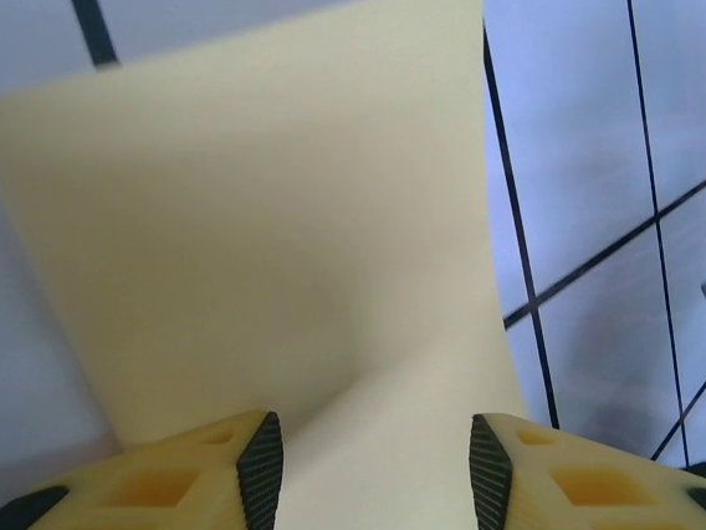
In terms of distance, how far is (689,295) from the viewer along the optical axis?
0.233 metres

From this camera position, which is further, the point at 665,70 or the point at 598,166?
the point at 665,70

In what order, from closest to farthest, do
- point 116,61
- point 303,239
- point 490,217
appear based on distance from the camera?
point 116,61 < point 303,239 < point 490,217

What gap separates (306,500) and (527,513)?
5.4 centimetres

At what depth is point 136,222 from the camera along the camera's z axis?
8.3 cm

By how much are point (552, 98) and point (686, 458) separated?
0.195 metres

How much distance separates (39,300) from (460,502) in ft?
0.373

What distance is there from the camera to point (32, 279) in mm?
74

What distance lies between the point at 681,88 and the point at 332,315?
0.218 meters

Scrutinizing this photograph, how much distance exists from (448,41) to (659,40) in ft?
0.465

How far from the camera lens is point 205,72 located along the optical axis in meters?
0.089

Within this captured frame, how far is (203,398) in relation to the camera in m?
0.090

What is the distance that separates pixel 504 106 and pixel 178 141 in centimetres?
9.6

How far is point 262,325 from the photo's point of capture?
0.097m

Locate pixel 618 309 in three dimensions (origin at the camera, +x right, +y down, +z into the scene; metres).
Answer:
(0.104, 0.017, 0.188)

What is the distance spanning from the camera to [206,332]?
0.297 ft

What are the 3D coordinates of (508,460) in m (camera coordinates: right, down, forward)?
(0.023, 0.029, 0.071)

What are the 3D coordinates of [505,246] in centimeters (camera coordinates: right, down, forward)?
(4.5, -0.5, 14.4)

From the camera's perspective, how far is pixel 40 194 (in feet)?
0.244

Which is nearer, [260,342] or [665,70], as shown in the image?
[260,342]

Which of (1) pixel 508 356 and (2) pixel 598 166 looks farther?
(2) pixel 598 166

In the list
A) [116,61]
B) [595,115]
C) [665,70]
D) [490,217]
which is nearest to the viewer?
[116,61]

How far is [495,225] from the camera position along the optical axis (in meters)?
0.141
